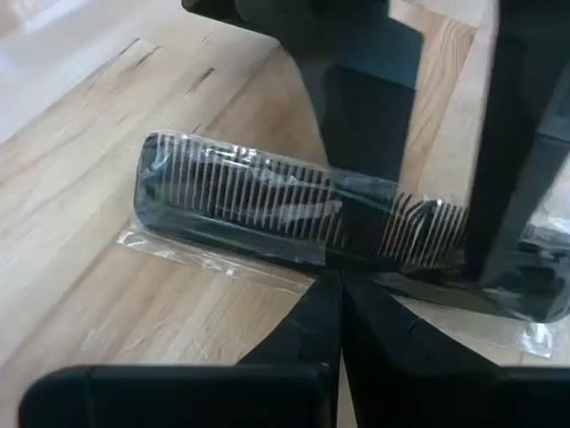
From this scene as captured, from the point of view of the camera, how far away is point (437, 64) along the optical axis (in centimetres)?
17.3

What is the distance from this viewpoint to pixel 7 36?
0.537 ft

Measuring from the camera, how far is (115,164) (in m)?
0.13

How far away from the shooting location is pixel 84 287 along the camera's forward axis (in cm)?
11.0

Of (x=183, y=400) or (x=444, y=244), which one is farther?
(x=444, y=244)

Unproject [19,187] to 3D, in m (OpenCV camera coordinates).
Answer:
(-0.084, -0.008, 0.126)

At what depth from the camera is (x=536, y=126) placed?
0.08 m

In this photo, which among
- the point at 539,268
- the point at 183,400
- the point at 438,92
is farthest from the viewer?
the point at 438,92

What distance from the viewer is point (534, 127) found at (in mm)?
82

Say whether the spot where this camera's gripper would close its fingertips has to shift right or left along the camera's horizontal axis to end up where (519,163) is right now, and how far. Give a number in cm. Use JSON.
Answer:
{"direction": "right", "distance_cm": 3.8}

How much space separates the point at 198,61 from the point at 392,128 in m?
0.09

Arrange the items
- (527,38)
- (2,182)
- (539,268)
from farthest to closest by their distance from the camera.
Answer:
1. (2,182)
2. (539,268)
3. (527,38)

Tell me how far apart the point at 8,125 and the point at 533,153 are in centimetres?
16.3

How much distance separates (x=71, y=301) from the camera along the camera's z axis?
10.8 centimetres

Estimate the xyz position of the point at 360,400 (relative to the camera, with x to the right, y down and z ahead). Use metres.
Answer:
(0.016, 0.039, 0.080)

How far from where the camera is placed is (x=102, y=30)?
17.0 centimetres

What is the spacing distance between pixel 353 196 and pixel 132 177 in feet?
0.24

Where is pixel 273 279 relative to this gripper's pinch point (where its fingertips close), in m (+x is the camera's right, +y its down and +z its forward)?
(-0.020, -0.001, 0.005)

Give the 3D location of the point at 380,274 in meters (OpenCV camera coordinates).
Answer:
(0.028, 0.017, 0.109)

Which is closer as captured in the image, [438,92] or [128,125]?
[128,125]

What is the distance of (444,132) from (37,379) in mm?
154

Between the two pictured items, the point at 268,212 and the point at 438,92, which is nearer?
the point at 268,212

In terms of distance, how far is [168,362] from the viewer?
0.10 meters

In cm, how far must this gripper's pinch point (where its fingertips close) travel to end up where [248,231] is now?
3.1

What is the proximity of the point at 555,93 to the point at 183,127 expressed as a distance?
11.5 centimetres

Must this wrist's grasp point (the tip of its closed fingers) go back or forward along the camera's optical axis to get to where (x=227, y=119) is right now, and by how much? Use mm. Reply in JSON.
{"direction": "forward", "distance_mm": 38}
